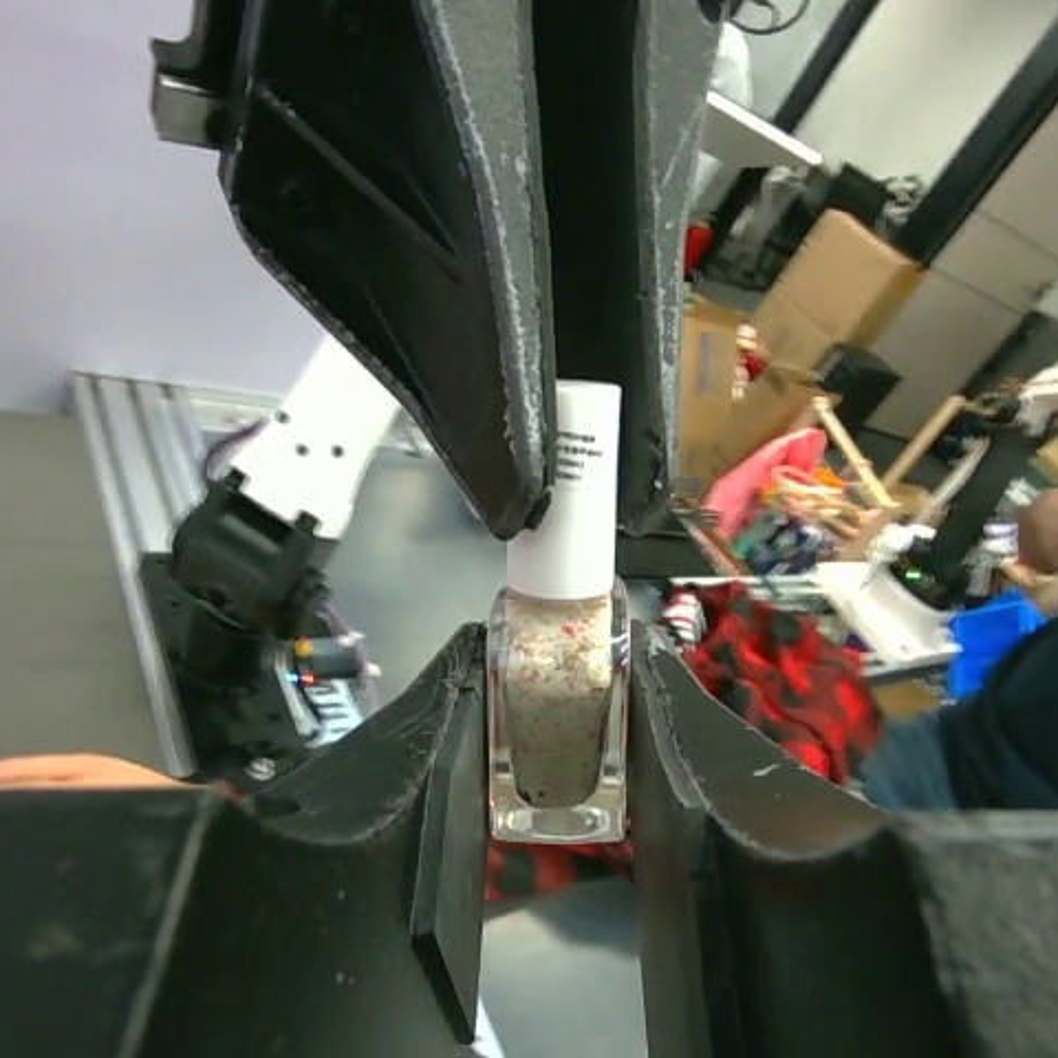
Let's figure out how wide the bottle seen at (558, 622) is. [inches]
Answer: About 0.8 in
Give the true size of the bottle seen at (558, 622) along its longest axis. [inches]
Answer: About 2.6 in
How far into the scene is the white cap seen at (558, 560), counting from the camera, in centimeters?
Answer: About 12.0 cm
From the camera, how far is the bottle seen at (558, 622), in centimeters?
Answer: About 12.0 cm
